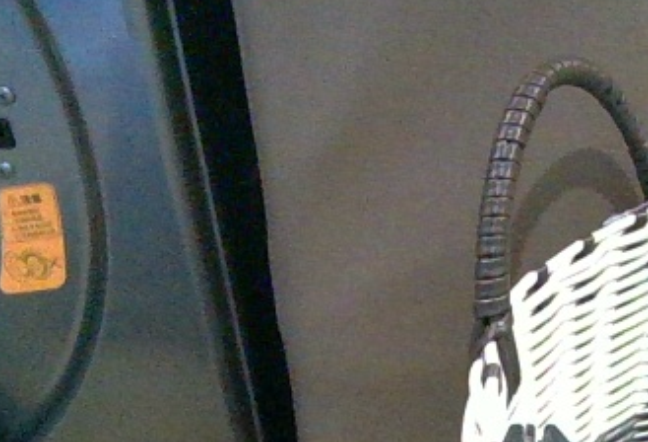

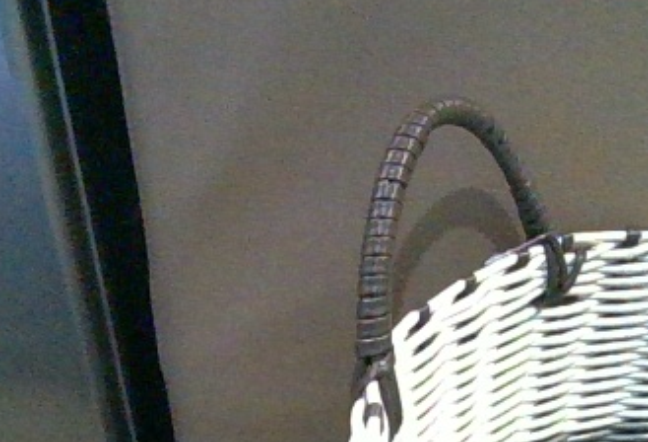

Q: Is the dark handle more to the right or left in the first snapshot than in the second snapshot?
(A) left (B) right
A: B
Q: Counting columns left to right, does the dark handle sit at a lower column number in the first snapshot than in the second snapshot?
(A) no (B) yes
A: A
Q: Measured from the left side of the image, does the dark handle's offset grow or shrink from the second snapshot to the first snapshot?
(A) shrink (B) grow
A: B
